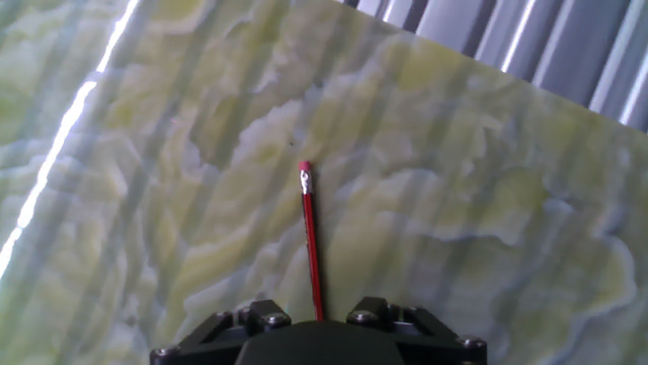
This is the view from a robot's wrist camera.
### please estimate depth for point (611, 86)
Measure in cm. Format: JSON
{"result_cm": 27.9}

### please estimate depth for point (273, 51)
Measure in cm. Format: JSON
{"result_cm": 28.3}

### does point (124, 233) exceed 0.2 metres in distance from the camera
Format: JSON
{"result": true}

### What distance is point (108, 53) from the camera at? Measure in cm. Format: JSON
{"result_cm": 28.5}

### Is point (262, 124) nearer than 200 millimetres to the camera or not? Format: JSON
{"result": false}

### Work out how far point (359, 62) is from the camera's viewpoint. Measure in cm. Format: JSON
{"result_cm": 28.1}

